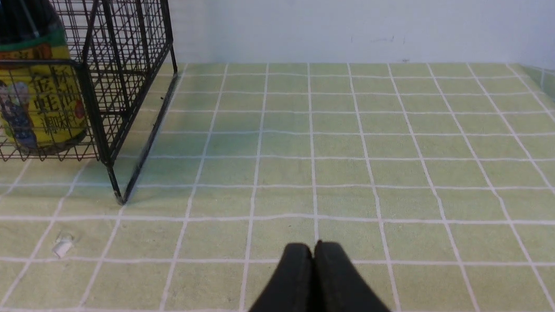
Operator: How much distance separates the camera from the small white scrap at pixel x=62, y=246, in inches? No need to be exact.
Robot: 13
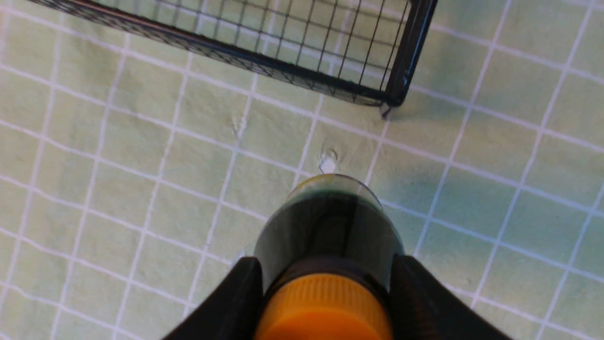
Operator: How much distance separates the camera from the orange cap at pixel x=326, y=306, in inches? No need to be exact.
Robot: 4
